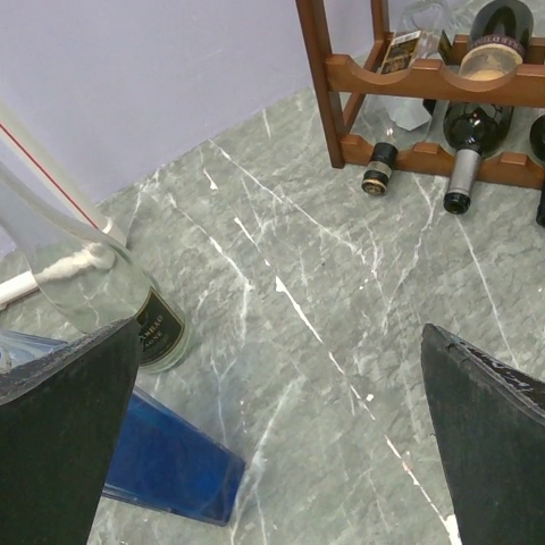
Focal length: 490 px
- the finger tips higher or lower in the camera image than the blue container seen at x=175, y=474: higher
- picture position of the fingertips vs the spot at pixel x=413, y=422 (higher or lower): higher
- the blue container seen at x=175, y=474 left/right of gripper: left
